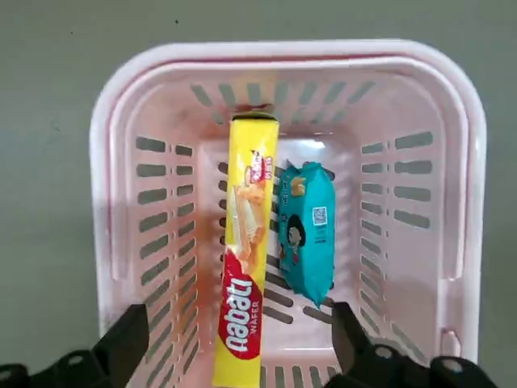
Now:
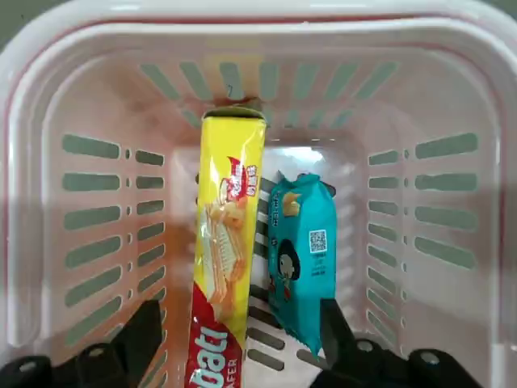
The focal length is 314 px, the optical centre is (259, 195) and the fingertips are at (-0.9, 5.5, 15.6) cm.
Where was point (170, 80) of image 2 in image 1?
[209, 95]
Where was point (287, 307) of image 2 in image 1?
[296, 269]
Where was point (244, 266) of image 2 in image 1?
[264, 232]
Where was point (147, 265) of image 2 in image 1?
[184, 236]
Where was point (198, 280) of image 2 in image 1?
[228, 243]
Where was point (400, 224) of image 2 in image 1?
[384, 200]
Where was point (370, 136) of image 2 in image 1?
[361, 130]
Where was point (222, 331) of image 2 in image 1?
[248, 281]
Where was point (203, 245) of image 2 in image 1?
[233, 216]
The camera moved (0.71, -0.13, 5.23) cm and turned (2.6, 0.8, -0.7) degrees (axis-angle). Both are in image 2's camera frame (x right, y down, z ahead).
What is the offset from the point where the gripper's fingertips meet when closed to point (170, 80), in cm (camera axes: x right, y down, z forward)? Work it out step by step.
Same point in image 1: (209, 95)
Lens distortion: small
With the camera's turn undone = (209, 95) rotated by (-2.6, -0.8, 0.7) degrees = (206, 110)
Parallax in x = 206 - 170 = 36 px
Pixels from centre = 206 - 259 = -53 px
Depth = (focal length × move right - pixels from centre × move ahead) / parallax = (314 × 0.71 - (-53) × 5.23) / 36 = (222.94 - (-277.19)) / 36 = 500.13 / 36 = 13.9 cm
Right of the camera = (x - centre x) × depth / focal length = (170 - 259) × 13.9 / 314 = -3.9 cm
Down from the camera = (y - centre y) × depth / focal length = (80 - 195) × 13.9 / 314 = -5.1 cm
Offset = (right, down, depth) - fingertips = (-3.9, -5.1, 13.9) - (-0.9, 5.5, 15.6) = (-3.0, -10.6, -1.7) cm
Would closing now pinch that exact spot? no
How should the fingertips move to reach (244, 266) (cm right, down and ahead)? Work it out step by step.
Same point in image 1: (264, 232)
Lens distortion: small
With the camera's turn undone = (264, 232) rotated by (-2.6, -0.8, 0.7) degrees = (259, 247)
Parallax in y = 247 - 266 = -19 px
Pixels from centre = 247 - 195 = 52 px
Depth = (focal length × move down - pixels from centre × move ahead) / parallax = (314 × (-0.13) - 52 × 5.23) / (-19) = (-40.82 - 271.96) / (-19) = -312.78 / (-19) = 16.5 cm
Right of the camera = (x - centre x) × depth / focal length = (244 - 259) × 16.5 / 314 = -0.8 cm
Down from the camera = (y - centre y) × depth / focal length = (266 - 195) × 16.5 / 314 = 3.7 cm
Offset = (right, down, depth) - fingertips = (-0.8, 3.7, 16.5) - (-0.9, 5.5, 15.6) = (0.1, -1.8, 0.9) cm
Would closing now pinch that exact spot? maybe
